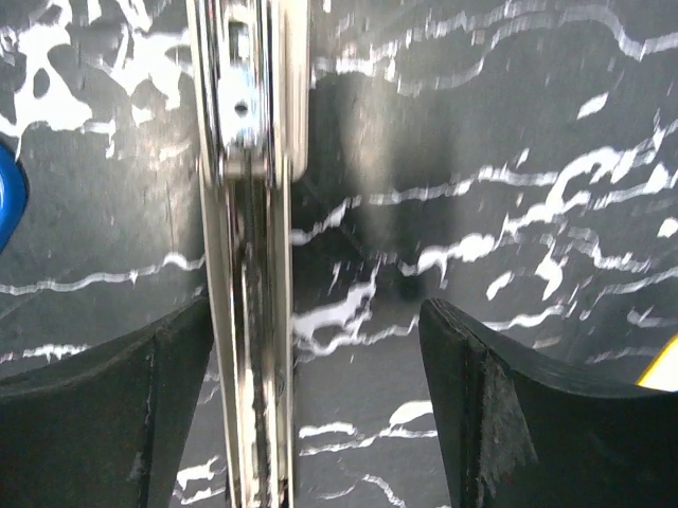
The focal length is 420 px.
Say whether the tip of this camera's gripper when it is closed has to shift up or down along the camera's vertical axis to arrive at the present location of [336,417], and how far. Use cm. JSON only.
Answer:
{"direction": "down", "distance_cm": 5.1}

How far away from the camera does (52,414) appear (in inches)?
2.39

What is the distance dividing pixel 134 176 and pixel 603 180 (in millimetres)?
162

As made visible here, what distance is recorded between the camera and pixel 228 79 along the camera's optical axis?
103 mm

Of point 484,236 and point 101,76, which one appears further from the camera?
point 484,236

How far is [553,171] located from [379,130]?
64 mm

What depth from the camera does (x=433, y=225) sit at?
0.489ft

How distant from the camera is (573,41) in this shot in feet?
0.430

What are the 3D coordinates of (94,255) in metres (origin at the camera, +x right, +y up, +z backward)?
(-0.085, 0.001, -0.143)

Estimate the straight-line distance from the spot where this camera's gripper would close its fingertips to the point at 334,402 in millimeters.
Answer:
50

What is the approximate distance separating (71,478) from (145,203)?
3.60 inches

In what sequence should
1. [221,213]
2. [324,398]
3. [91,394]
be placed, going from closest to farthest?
1. [91,394]
2. [221,213]
3. [324,398]

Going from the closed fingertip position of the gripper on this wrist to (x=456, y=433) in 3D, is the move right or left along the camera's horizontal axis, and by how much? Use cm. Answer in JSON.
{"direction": "right", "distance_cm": 3.8}

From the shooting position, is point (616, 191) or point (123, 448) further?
point (616, 191)

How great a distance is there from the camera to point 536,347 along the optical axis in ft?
0.563

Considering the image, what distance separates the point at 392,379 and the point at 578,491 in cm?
11.2

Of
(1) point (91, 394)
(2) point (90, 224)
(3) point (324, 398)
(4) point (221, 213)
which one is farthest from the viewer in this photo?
(3) point (324, 398)

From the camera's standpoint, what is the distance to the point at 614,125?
142mm

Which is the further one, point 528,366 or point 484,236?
point 484,236

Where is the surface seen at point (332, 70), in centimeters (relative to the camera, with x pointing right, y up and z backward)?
(-0.2, 5.8, -12.8)

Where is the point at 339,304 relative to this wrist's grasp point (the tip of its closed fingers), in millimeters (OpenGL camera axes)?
(8, -1, -8)

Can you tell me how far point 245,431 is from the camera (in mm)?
147

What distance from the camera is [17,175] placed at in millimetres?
129

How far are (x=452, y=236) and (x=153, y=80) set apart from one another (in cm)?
11.1

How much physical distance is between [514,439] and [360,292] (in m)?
0.087

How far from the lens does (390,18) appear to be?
12.5 centimetres

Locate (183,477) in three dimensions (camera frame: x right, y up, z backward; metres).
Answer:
(-0.068, -0.096, -0.181)
